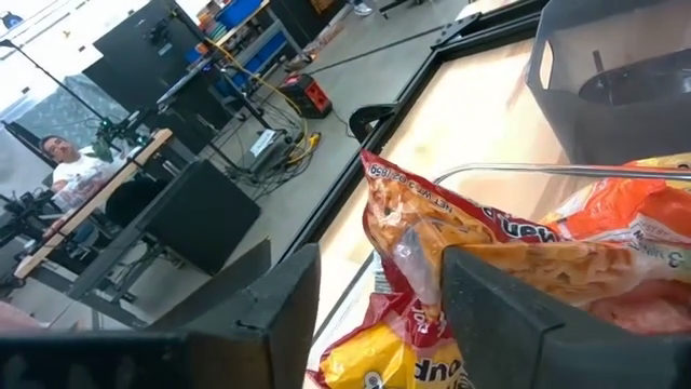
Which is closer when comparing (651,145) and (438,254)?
(438,254)

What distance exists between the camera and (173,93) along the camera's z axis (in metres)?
2.923

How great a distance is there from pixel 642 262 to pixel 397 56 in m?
3.309

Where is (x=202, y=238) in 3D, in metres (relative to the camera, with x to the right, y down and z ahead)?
(-0.968, 0.267, 2.306)

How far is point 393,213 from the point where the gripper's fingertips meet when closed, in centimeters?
1.5

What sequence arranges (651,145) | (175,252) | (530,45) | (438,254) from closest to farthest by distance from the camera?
(438,254)
(651,145)
(530,45)
(175,252)

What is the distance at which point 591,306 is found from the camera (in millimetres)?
120

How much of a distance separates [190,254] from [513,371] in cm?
243.9

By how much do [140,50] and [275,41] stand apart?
2.422 meters

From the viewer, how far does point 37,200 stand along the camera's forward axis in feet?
7.374

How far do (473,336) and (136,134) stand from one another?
10.480 feet

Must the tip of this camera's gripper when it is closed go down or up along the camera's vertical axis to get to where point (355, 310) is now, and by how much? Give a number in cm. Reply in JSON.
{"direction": "down", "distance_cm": 7.6}

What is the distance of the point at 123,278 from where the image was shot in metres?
2.556

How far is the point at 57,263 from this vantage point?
2288 millimetres

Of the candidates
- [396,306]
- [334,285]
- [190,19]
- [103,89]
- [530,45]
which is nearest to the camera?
[396,306]

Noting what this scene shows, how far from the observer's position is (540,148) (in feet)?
0.960

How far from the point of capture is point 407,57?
9.830ft

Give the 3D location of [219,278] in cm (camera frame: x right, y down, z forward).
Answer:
(-83.5, 51.9, 225.7)

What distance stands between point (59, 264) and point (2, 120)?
1652 mm

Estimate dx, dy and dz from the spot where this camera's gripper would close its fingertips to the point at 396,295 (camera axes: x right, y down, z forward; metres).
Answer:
(0.008, 0.017, 0.020)

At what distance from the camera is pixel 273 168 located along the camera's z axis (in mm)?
3090

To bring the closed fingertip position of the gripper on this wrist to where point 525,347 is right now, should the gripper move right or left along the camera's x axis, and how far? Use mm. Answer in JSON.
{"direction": "right", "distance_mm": 22}

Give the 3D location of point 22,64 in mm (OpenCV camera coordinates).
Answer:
(-2823, -1154, 2996)

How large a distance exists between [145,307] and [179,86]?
70.22 inches

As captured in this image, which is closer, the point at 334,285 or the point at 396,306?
the point at 396,306

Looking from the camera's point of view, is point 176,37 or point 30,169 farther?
point 30,169

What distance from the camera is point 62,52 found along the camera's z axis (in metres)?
3.227
